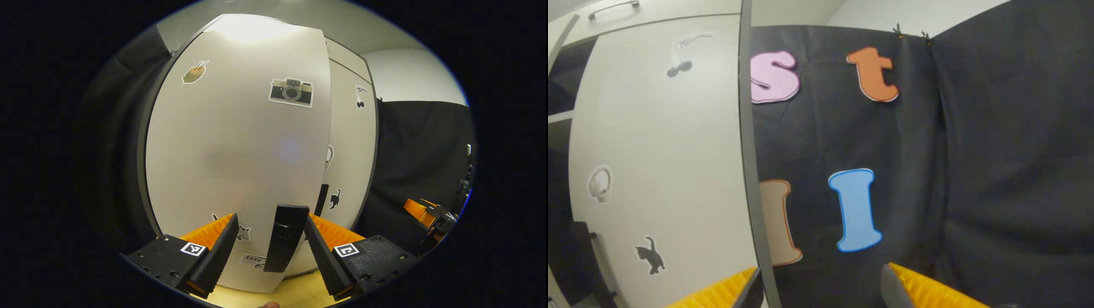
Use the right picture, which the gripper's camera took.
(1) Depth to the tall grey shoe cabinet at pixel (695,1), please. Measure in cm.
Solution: 31.1 cm
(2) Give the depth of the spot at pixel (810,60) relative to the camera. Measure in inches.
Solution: 34.1 in
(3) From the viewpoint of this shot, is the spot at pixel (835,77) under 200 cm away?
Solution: Yes
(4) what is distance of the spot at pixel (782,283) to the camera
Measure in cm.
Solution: 70.3 cm
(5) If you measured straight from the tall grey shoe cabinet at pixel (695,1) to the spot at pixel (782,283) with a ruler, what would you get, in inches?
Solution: 35.1 in
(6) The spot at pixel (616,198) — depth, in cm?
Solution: 21.8 cm
